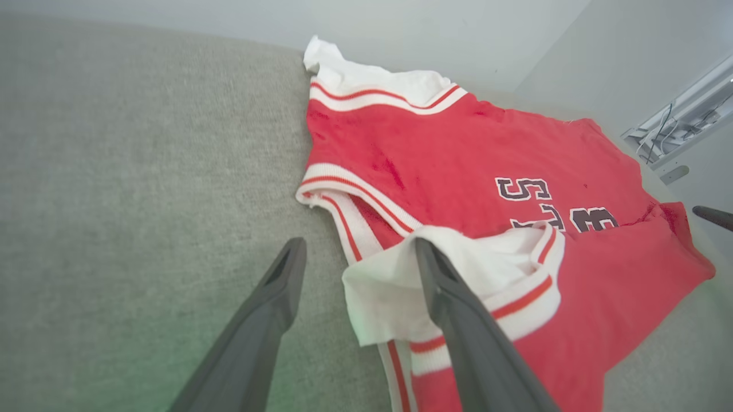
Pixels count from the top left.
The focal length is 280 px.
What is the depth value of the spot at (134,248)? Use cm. Estimated at 11.2 centimetres.
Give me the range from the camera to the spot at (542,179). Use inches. About 9.9 inches from the camera.
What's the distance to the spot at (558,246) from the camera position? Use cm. Depth: 16.5 centimetres.
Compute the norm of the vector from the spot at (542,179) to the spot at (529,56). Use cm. That's roughly 51.0 centimetres.
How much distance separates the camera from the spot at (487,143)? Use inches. 9.8 inches from the camera.
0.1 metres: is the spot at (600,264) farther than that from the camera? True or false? true
